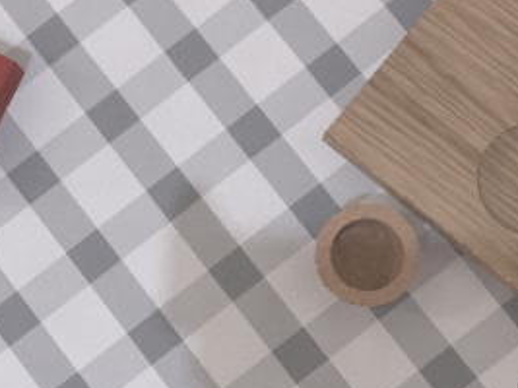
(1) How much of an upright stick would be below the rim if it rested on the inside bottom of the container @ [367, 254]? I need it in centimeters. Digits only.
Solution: 1.0
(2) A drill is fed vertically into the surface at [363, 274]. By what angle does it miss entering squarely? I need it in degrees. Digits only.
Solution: 0
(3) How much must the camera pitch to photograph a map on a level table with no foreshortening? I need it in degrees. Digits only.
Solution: 9
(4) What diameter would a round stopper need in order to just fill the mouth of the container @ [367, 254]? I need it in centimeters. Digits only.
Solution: 2.3
